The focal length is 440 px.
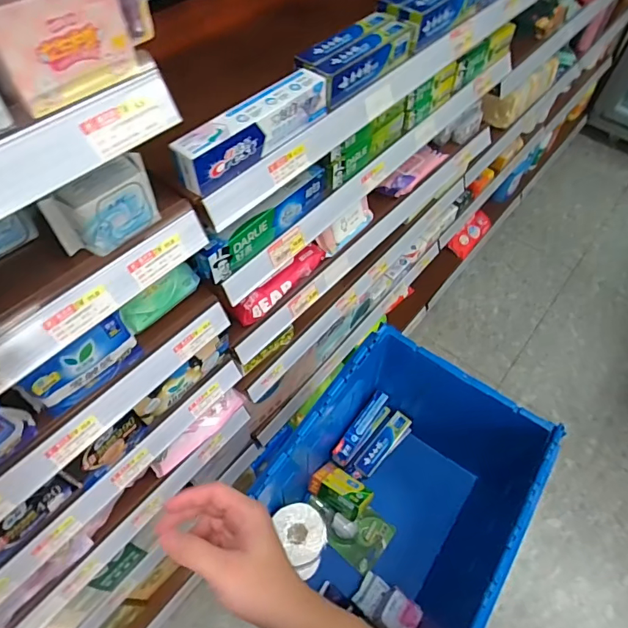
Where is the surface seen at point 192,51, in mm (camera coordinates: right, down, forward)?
(-183, -396, 670)

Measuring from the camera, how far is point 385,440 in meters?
1.167

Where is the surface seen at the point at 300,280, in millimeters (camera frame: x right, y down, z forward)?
(-24, -62, 822)

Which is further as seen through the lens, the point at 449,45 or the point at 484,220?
the point at 484,220

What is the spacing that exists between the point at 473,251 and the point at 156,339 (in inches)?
74.40

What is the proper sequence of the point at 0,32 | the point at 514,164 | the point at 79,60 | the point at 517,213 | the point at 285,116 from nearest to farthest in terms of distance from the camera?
the point at 0,32
the point at 79,60
the point at 285,116
the point at 514,164
the point at 517,213

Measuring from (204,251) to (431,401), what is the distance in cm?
75.6

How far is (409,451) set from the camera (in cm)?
118.4

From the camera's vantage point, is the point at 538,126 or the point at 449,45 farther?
the point at 538,126

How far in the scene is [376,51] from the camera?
614 mm

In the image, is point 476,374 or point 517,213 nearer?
point 476,374

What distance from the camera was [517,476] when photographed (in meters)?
0.927

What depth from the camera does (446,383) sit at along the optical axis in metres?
1.035

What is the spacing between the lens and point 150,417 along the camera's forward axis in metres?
0.687

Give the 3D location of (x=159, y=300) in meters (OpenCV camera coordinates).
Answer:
(-0.204, -0.017, 0.585)

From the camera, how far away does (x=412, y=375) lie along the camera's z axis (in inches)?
43.65

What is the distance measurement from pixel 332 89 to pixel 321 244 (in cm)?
32.3

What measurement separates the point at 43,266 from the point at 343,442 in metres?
0.829

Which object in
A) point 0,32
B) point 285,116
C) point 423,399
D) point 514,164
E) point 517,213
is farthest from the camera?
point 517,213

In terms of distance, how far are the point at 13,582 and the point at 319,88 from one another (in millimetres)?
782

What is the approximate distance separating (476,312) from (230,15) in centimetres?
183.3

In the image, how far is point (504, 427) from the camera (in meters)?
0.958

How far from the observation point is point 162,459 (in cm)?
85.4
